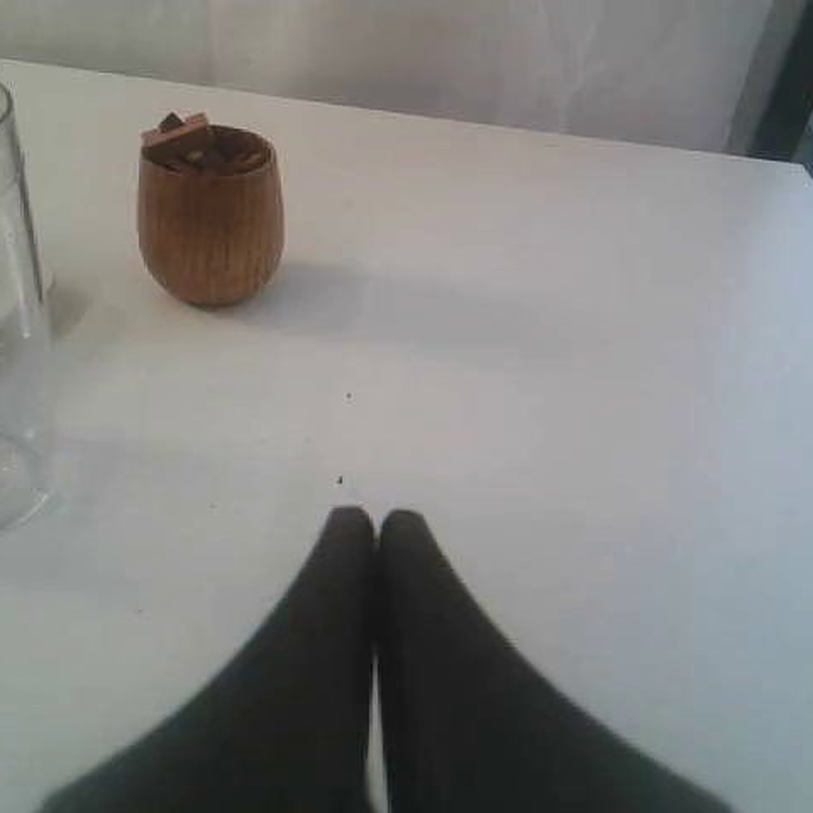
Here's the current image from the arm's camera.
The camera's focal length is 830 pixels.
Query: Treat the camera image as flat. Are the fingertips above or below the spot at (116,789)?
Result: In the camera image, the fingertips are above the spot at (116,789).
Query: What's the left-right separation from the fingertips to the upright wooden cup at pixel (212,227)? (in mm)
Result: Roughly 73 mm left for the upright wooden cup at pixel (212,227).
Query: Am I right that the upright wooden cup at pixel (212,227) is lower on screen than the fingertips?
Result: No.
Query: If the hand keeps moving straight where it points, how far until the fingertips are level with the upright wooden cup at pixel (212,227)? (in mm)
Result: 304 mm more.
